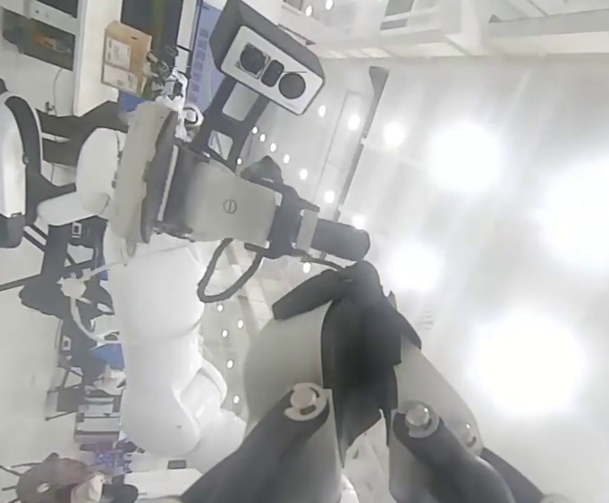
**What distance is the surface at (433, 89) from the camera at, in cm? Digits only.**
630.3

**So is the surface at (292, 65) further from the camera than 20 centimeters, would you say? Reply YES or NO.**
YES

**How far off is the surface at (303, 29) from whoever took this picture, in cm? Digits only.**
734.3

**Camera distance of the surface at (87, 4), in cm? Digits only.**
179.2

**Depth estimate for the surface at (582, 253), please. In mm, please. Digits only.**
4241

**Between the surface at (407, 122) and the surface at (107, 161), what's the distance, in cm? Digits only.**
668.0

